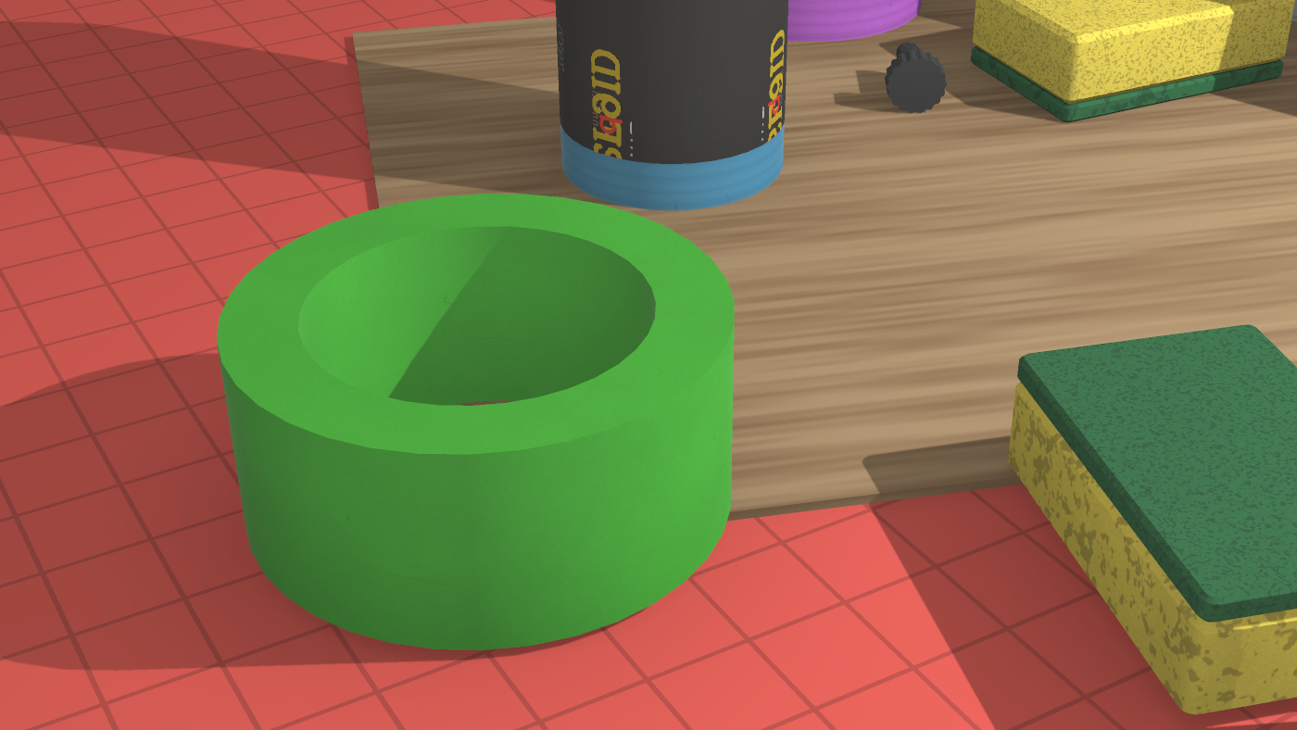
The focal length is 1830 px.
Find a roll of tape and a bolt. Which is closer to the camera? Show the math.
Roll of tape: pixel (490, 479), depth ≈ 34.9 cm
Bolt: pixel (914, 79), depth ≈ 58.6 cm
Compare the depths: 34.9 < 58.6
Closer: roll of tape
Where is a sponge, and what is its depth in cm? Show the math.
Pixel: (1127, 49)
Edge pixels: (971, 61), (1281, 61)
Span in pixels = 1281 - 971 = 310 px
Actual span ≈ 10.2 cm
Distance from the camera = focal length · actual span / span in pixels = 1830 · 10.2 / 310 = 60.2 cm
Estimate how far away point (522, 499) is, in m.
0.352
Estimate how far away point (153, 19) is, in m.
0.675
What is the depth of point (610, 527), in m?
0.364
